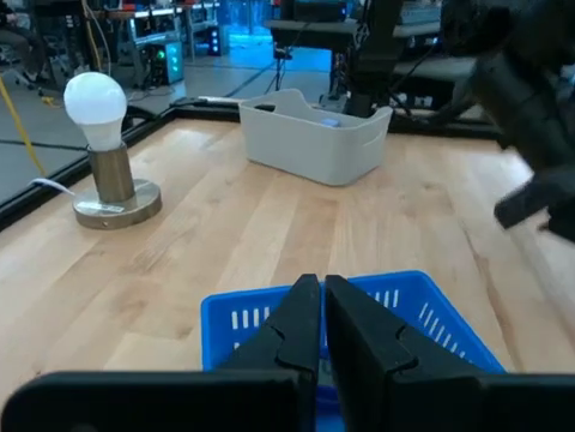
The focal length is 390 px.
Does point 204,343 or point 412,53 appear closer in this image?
point 204,343

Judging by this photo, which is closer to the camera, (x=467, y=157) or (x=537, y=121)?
(x=537, y=121)

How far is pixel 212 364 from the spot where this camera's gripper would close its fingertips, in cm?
12.7

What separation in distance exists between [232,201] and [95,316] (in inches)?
8.71

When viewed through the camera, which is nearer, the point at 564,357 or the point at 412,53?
the point at 564,357

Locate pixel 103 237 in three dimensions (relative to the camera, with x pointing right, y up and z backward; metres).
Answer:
(-0.195, -0.022, -0.407)

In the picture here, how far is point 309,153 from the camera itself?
1.696ft

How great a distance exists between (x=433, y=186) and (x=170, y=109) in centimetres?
53.2

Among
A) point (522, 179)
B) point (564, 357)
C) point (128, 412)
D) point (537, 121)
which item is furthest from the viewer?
point (522, 179)

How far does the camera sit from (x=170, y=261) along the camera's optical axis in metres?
0.374

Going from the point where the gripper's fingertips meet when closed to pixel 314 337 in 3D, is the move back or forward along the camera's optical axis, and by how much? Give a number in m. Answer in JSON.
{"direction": "back", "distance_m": 0.039}

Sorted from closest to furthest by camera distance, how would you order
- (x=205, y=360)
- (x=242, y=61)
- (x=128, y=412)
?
(x=128, y=412) → (x=205, y=360) → (x=242, y=61)

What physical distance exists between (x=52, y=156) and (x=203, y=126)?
282.7cm

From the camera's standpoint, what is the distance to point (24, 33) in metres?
3.887

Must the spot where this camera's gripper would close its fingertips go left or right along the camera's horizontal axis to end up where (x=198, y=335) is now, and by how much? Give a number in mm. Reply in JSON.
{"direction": "left", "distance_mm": 77}

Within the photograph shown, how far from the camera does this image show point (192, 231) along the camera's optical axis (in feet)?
1.381

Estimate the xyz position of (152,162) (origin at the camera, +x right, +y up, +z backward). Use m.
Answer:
(-0.204, 0.080, -0.585)

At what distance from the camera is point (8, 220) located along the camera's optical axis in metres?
0.420

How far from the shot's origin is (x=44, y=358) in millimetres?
270

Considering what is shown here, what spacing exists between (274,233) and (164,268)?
121 millimetres

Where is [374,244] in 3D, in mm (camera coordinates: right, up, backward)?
(91, -30, -407)

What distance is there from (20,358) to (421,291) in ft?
0.933

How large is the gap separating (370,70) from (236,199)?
351 mm

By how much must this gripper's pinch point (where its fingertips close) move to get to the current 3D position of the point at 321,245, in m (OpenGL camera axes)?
(0.026, -0.010, -0.293)

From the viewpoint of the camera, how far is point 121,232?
1.361ft

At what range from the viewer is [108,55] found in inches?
168.28

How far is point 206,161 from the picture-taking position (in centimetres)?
59.4
